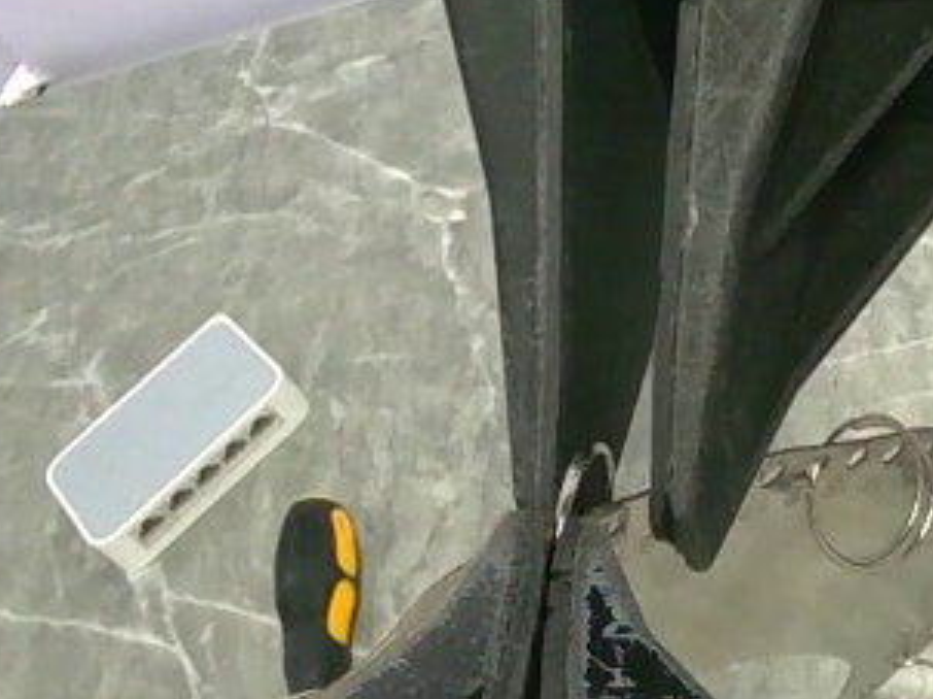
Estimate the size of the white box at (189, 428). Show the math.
True size ≈ 10.4 cm
Endpoints: (80, 530), (268, 356)
Apparent size = √((268 − 80)² + (530 − 356)²) = 256 px
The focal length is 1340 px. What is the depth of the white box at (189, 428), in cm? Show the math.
Distance from the camera = focal length × true size ÷ apparent size = 1340 × 10.4 ÷ 256 = 54.4 cm
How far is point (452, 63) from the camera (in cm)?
68.6
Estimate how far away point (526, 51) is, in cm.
15.2
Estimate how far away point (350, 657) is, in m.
0.48
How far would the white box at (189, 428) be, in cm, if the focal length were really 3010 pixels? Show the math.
Distance from the camera = focal length × true size ÷ apparent size = 3010 × 10.4 ÷ 256 = 122.3 cm
